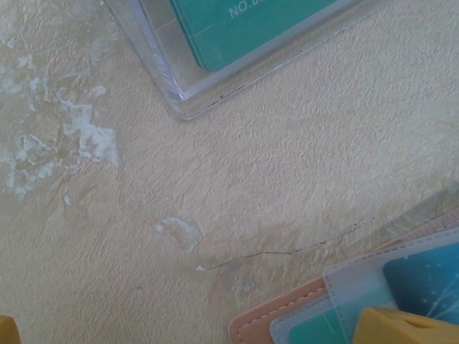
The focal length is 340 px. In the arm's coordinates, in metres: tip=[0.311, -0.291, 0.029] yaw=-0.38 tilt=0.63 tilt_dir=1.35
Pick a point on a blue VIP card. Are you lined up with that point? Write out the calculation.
Blue VIP card: at (426, 280)
Spot straight below the gripper: (188, 318)
Error right in the picture ≈ 0.066 m
Error up in the picture ≈ 0.012 m
Picture right, in the arm's axes = (cos(yaw), sin(yaw)) = (cos(-0.38), sin(-0.38)) = (0.929, -0.371)
Picture up, in the arm's axes = (-sin(yaw), cos(yaw)) = (0.371, 0.929)
Move = error right × picture right + error up × picture up = 0.066 × (0.929, -0.371) + 0.012 × (0.371, 0.929) = (0.066, -0.013) m
Goal = tip + move = (0.311, -0.291) + (0.066, -0.013) = (0.377, -0.304) m
Distance to move = √(0.066² + (-0.013)²) = 0.067 m
Lined up (within 0.02 m)? 0.067 ≥ 0.02, so no
